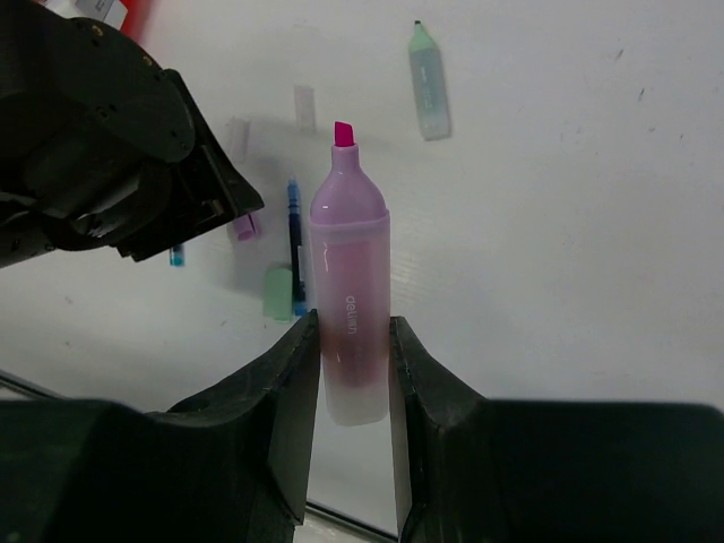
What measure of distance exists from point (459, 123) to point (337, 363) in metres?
0.27

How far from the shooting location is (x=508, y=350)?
0.33 m

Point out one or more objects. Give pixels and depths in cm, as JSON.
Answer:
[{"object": "pink marker", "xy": [350, 260], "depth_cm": 12.8}]

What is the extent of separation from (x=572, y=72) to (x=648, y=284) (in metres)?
0.17

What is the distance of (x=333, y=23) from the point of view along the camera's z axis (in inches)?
15.50

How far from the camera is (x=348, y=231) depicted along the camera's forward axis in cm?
12.4

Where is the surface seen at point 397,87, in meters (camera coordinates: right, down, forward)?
(0.022, -0.152, 0.372)

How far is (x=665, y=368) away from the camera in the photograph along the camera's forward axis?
30.5 centimetres

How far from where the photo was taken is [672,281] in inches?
12.23

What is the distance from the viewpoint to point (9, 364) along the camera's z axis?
1.374 ft

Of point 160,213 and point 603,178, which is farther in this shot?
point 603,178

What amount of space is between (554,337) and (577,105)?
0.18 meters

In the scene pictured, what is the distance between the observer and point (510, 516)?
0.03m

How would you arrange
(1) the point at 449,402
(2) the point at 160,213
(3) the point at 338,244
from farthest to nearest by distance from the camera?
(2) the point at 160,213 > (3) the point at 338,244 > (1) the point at 449,402

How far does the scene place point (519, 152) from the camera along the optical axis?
0.34 meters

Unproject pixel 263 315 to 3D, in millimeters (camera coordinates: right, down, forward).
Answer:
(-91, 39, 372)

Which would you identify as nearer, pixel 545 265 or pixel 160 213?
pixel 160 213

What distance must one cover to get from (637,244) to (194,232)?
1.008 ft
